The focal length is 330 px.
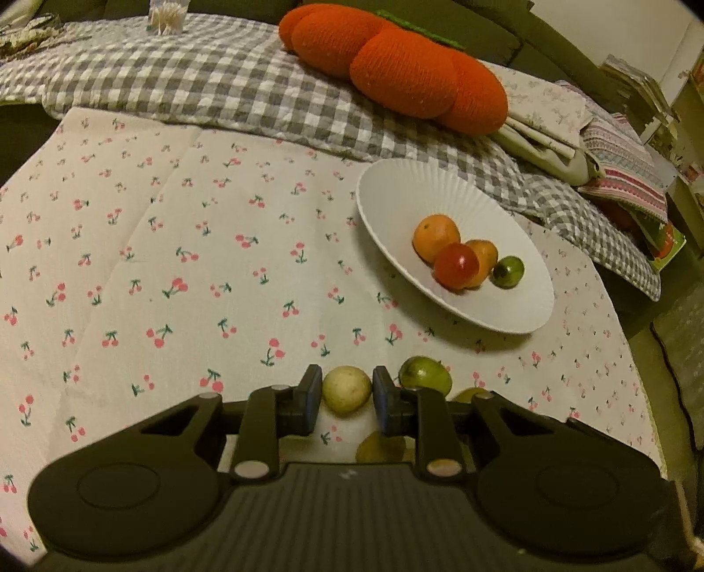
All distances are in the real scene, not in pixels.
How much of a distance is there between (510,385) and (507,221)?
0.189m

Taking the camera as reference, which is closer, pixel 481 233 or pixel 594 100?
pixel 481 233

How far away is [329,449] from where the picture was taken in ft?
0.539

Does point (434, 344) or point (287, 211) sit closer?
point (434, 344)

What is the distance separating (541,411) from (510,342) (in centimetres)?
6.8

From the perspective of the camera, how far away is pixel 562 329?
1.024 ft

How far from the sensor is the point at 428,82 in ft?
1.006

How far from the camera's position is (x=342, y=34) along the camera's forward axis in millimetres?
287

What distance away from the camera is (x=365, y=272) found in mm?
254

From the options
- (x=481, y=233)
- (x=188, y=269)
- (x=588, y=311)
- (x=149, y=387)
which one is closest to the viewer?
(x=149, y=387)

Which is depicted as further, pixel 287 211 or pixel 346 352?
pixel 287 211

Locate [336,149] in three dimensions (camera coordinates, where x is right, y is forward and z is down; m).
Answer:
(-0.012, 0.334, -0.161)

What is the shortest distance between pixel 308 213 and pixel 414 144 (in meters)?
0.193

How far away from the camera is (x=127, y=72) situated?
0.816 feet

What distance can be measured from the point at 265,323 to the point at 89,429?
4.97 inches

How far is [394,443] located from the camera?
15.5 cm

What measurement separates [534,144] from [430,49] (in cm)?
34.7

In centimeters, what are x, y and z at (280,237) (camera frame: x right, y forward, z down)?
(-5.1, 24.3, -4.5)

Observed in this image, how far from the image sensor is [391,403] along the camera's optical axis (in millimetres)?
111

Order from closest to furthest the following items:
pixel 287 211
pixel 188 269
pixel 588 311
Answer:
1. pixel 188 269
2. pixel 287 211
3. pixel 588 311

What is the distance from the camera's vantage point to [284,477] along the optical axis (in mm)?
58

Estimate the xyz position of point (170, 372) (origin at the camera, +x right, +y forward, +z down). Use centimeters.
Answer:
(-9.8, 15.9, 4.2)

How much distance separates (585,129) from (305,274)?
0.737 m
